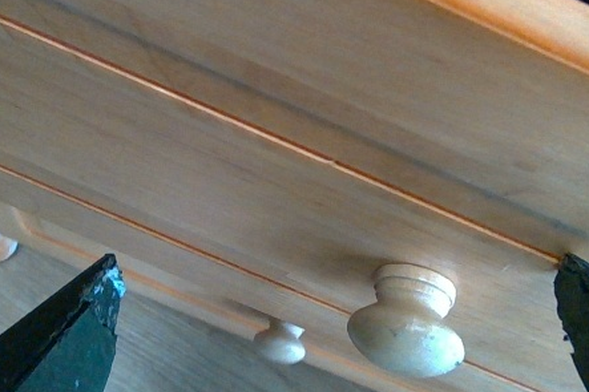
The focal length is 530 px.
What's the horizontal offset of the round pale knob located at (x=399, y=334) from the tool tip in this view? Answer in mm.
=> Right by 14 millimeters.
